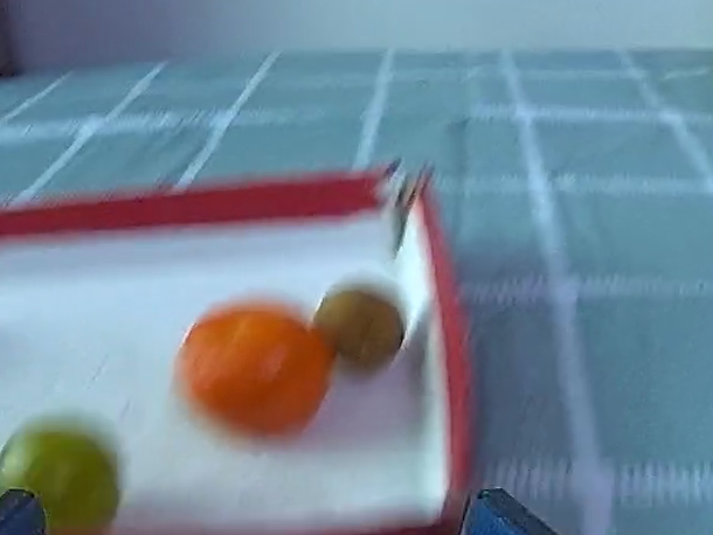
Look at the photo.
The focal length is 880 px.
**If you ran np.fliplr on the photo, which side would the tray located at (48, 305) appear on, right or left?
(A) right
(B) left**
A

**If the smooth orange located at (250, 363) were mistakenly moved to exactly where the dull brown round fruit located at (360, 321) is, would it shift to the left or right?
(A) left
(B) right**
B

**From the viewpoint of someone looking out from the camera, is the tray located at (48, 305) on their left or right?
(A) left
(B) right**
A

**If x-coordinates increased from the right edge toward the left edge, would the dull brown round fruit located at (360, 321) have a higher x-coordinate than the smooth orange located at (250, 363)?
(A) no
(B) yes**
A

